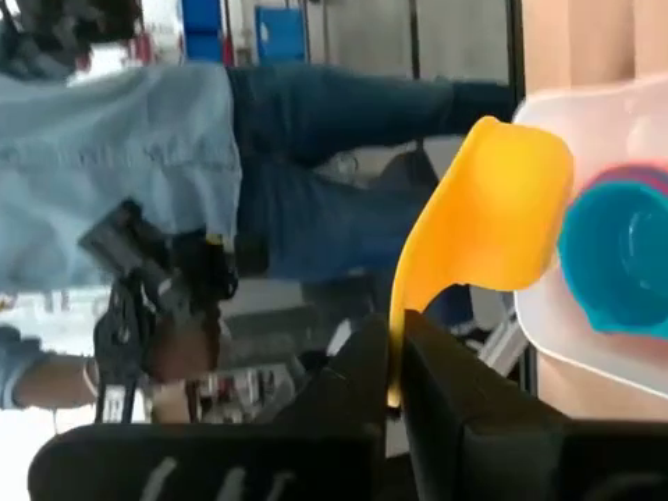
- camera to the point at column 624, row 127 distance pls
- 25.4 cm
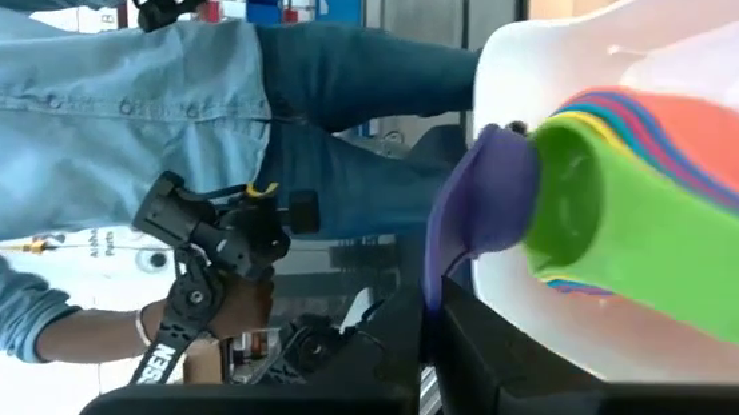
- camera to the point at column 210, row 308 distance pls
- 39.0 cm
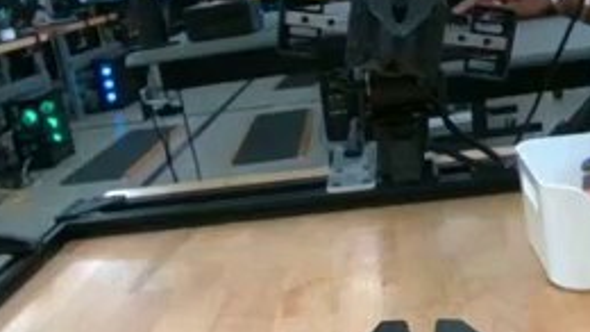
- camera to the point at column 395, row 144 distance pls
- 74.9 cm
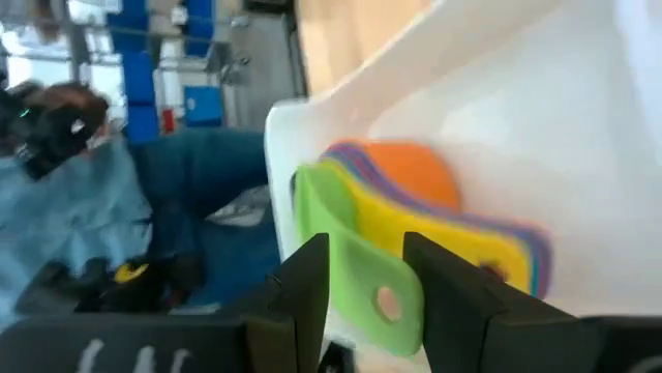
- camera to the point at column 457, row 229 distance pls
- 10.9 cm
